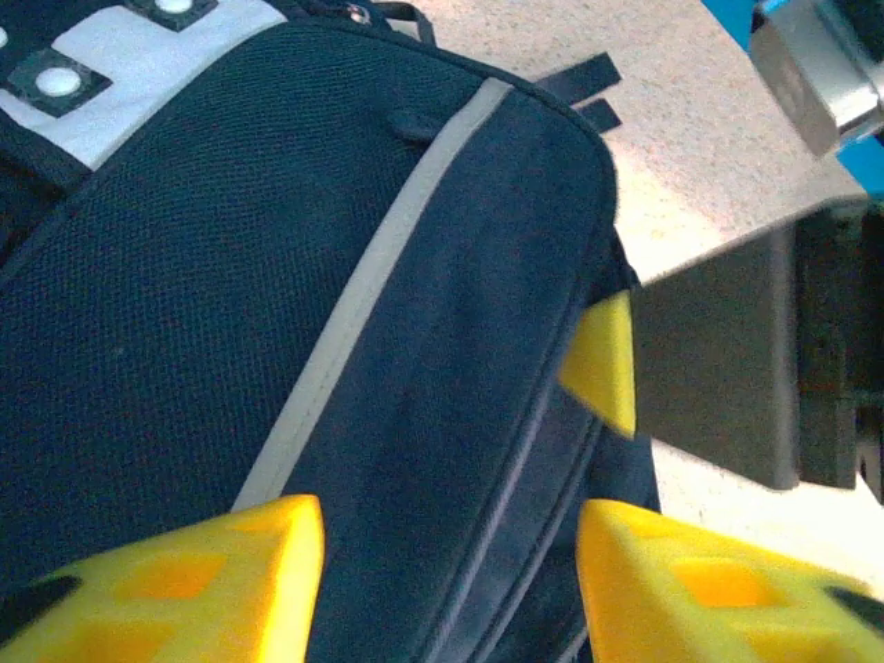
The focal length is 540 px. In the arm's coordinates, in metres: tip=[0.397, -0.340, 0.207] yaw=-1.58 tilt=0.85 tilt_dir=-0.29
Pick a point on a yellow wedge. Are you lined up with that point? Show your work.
Yellow wedge: at (604, 362)
Spot straight below the gripper: (373, 522)
Gap right in the picture ≈ 0.048 m
Gap up in the picture ≈ 0.039 m
Picture right, in the arm's axes = (cos(yaw), sin(yaw)) = (cos(-1.58), sin(-1.58)) = (-0.009, -1.000)
Picture up, in the arm's axes = (-sin(yaw), cos(yaw)) = (1.000, -0.009)
Move = gap right × picture right + gap up × picture up = 0.048 × (-0.009, -1.000) + 0.039 × (1.000, -0.009) = (0.039, -0.048) m
Goal = tip + move = (0.397, -0.340) + (0.039, -0.048) = (0.436, -0.388) m
Distance to move = √(0.039² + (-0.048)²) = 0.062 m
Lined up (within 0.02 m)? 0.062 ≥ 0.02, so no
